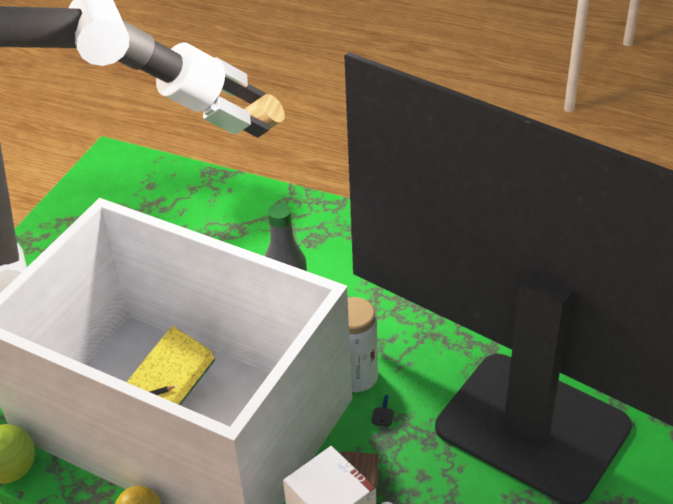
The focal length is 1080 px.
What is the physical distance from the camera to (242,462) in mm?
1207

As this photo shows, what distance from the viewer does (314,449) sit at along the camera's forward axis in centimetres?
140.6

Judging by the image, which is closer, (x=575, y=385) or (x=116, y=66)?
(x=575, y=385)

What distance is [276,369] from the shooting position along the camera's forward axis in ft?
4.057

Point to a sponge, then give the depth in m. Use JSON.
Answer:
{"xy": [173, 366], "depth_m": 1.439}

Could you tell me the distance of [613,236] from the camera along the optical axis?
1144mm

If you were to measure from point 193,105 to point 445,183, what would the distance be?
0.386 m

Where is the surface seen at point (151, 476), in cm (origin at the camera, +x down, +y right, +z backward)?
(27.5, -22.7, -132.6)

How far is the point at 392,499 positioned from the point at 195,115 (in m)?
1.829

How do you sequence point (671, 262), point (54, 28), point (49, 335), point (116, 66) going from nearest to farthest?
point (671, 262) < point (54, 28) < point (49, 335) < point (116, 66)

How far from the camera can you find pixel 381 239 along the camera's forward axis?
4.541ft

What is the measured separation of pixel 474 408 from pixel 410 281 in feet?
0.652

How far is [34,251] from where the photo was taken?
5.645ft

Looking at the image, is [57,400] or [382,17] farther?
[382,17]

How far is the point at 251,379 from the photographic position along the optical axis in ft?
4.948

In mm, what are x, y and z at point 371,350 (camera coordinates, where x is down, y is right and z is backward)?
(131, 47, -1437)

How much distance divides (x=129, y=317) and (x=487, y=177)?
0.646m

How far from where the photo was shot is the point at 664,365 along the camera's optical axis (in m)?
1.211

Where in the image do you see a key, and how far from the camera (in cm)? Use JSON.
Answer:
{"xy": [383, 414], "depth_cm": 145.4}
